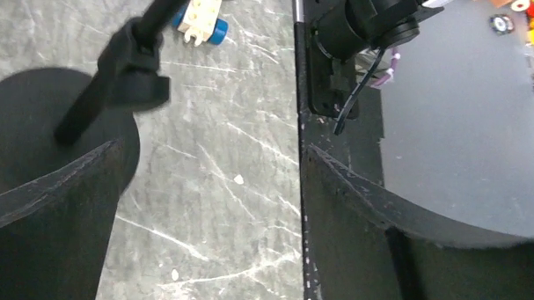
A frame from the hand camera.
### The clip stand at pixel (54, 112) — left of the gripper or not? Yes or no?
yes

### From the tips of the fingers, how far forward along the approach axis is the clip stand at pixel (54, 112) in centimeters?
~7 centimeters

